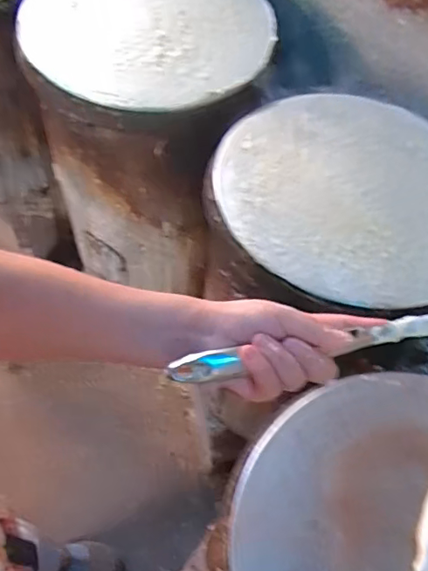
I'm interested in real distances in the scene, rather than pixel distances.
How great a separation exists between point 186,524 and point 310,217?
0.912 m

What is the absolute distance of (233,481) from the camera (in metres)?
0.519

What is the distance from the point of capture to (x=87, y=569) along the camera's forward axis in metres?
1.166

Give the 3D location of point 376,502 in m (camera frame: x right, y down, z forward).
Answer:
(0.159, 0.214, 0.484)

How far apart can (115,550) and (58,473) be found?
25.3 centimetres

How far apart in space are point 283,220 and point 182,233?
0.368 m

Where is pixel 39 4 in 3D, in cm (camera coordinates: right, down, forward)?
(-26.5, -41.2, 90.3)

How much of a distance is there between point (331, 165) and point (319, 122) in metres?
0.095

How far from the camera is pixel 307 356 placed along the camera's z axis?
388 mm

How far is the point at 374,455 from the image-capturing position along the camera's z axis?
0.515 m

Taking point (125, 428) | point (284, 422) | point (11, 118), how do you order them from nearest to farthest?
point (284, 422) → point (11, 118) → point (125, 428)

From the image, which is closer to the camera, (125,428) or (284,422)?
(284,422)

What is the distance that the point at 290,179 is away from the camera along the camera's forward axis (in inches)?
28.44

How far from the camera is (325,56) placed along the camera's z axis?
106.1cm

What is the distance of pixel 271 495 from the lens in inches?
19.52

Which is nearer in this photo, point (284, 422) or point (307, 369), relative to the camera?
point (307, 369)

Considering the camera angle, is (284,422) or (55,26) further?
(55,26)

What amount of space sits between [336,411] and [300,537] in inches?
5.56

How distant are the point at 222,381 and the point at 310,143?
476 millimetres

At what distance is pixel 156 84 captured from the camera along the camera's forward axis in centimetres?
82.3

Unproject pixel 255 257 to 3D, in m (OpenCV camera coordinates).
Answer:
(0.051, -0.025, 0.647)

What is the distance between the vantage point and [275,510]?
1.597ft

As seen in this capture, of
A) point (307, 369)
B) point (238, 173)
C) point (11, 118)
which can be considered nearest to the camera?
point (307, 369)
